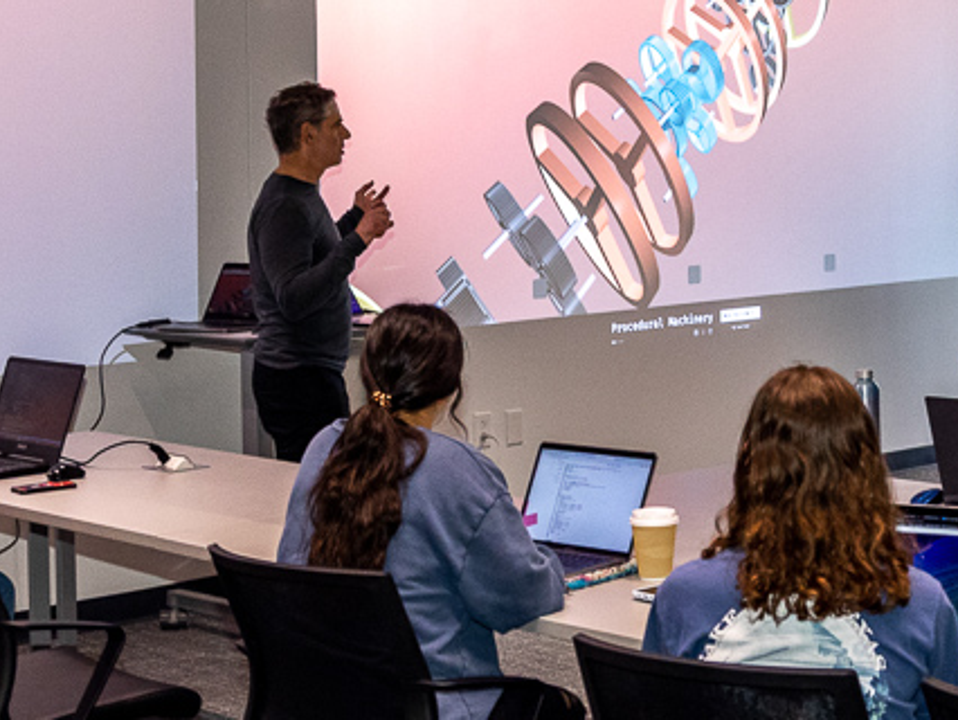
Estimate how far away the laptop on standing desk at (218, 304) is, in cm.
527.3
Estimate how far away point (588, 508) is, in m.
3.326
